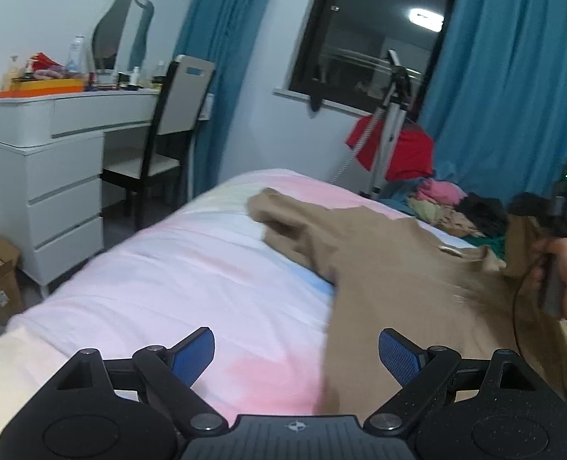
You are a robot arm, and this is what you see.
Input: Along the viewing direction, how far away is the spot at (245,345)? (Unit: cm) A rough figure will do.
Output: 24 cm
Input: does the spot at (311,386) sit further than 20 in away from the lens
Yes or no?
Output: No
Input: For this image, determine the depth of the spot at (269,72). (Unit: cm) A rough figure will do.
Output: 169 cm
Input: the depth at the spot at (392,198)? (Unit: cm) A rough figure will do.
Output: 143 cm
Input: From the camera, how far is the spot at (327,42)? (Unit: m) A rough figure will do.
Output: 1.62 m
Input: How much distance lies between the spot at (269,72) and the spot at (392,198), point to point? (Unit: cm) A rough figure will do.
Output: 105 cm
